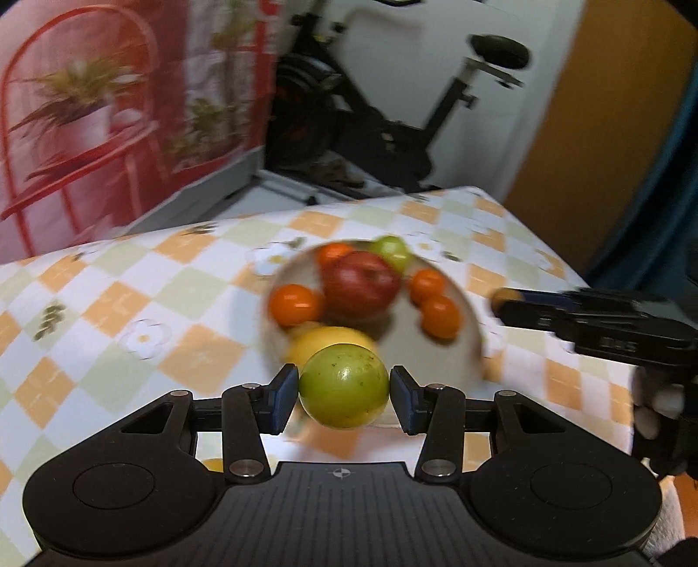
Which of the two, pixel [501, 479] or pixel [398, 52], is further from the camera? Pixel [398, 52]
Give the depth of pixel [325, 165] relative to the camera. 1389 mm
I want to know how far pixel [157, 118] is from the camera. 653 mm
What depth would a depth sensor at the camera report for pixel [159, 130]? 683 mm
Which sits further from the lens, pixel [230, 302] or pixel [447, 463]? Pixel [230, 302]
What is the true 3D distance from pixel [447, 463] to pixel [159, 130]? 929 mm
how far between pixel [501, 479] and pixel [325, 165] 1478 mm
